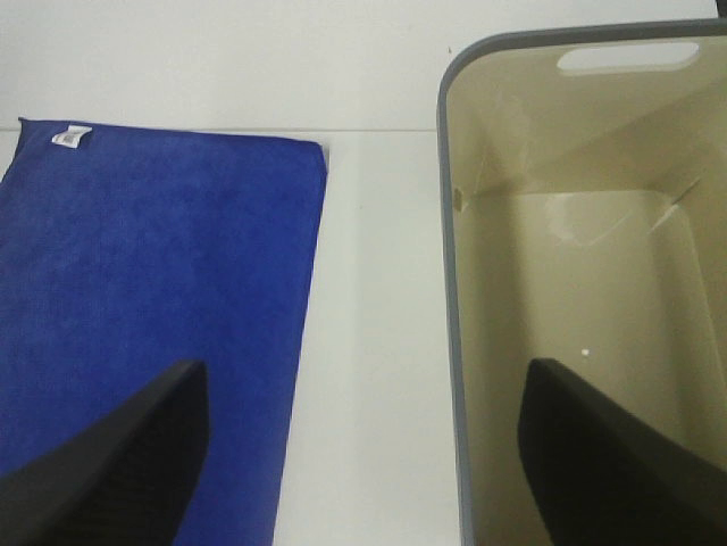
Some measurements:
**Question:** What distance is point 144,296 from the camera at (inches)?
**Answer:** 21.4 in.

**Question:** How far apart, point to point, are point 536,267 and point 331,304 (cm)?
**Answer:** It's about 19.1 cm.

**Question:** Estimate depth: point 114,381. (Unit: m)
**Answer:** Around 0.520 m.

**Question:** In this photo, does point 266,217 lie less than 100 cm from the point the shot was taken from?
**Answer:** Yes

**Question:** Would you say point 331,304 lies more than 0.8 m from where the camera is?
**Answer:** No

